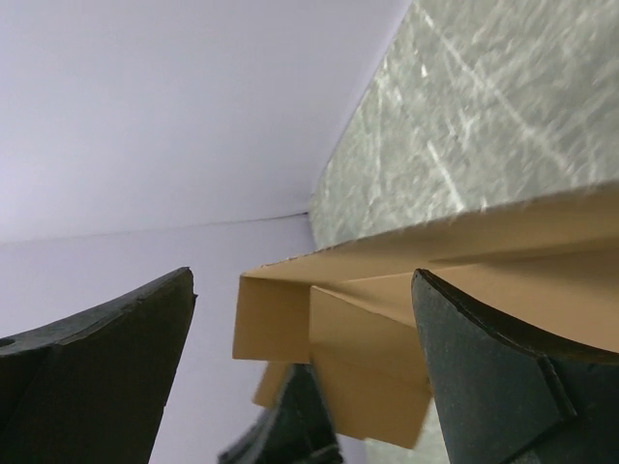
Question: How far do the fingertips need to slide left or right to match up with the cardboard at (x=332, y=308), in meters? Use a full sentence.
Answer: The left/right gap between the gripper fingers and the cardboard measures 0.017 m to the right.

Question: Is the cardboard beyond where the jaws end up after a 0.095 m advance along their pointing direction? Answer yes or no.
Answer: no

